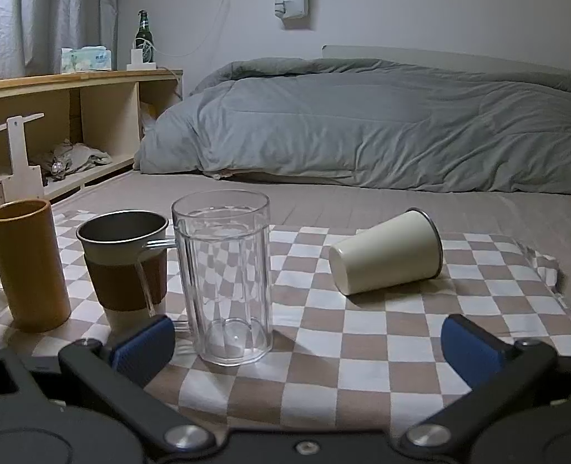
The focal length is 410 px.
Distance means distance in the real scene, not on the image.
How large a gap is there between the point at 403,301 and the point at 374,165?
2.511ft

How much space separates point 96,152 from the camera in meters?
1.178

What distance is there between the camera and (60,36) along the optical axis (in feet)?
4.029

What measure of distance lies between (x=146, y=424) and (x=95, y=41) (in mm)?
1705

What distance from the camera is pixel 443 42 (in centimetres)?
132.6

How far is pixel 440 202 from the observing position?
98.8 cm

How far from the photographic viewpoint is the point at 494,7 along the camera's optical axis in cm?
123.0

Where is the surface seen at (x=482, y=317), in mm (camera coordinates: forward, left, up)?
(369, -193, -86)

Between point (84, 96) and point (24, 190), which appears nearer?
point (24, 190)

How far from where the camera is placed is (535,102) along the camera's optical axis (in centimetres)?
113.7

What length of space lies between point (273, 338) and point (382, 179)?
851 mm

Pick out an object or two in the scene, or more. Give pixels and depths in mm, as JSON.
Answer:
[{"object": "cream cup", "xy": [385, 255], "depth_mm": 411}, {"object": "checked cloth", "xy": [358, 362], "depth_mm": 325}]

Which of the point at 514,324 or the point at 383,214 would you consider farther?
the point at 383,214

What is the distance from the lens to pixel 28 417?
0.173ft

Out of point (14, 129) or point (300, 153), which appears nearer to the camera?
point (14, 129)

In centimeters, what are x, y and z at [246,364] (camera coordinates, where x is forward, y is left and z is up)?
(32.8, 3.3, -11.0)

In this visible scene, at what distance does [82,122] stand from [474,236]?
4.380 feet

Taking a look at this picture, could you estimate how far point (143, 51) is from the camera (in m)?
1.435
